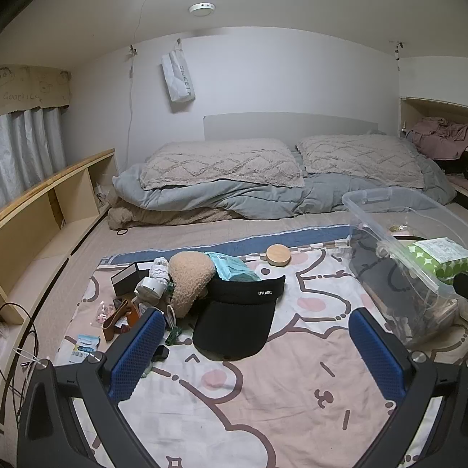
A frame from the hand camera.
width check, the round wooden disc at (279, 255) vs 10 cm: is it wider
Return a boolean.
False

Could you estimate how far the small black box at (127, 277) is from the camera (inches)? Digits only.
17.1

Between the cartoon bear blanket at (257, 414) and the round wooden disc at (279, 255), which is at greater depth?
round wooden disc

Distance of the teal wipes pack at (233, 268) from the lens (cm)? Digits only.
49.9

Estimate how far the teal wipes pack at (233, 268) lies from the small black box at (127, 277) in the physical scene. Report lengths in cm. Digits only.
24.7

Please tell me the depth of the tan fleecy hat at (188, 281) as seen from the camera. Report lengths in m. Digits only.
0.408

